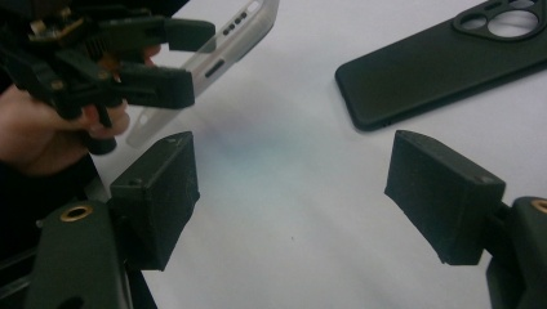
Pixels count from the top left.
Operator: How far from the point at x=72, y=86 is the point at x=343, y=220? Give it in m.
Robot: About 0.187 m.
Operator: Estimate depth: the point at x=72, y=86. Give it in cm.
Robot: About 15.7 cm.
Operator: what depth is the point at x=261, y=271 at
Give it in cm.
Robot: About 20.1 cm.
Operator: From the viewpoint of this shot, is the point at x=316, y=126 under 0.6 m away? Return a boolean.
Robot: True
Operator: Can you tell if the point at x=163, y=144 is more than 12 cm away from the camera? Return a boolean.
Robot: False
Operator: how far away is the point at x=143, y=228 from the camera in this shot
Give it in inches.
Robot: About 2.9 in.
